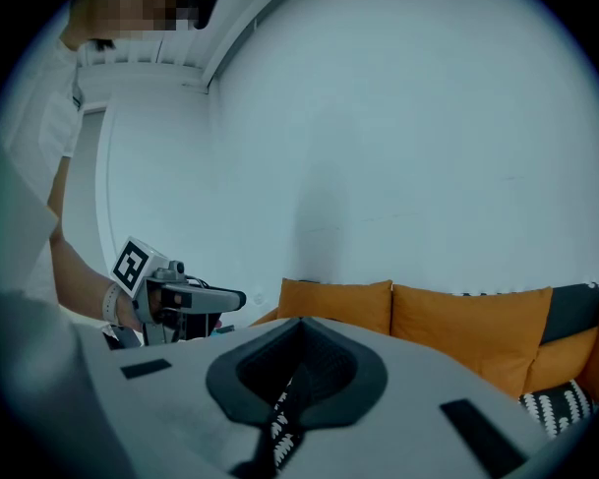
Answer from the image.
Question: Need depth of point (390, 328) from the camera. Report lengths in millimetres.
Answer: ~362mm

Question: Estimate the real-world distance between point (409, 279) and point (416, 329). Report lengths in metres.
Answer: ~0.168m

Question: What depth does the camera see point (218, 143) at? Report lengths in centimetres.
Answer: ~87.8cm

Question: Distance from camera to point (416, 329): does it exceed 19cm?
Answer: Yes

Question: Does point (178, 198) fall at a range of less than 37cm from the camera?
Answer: No

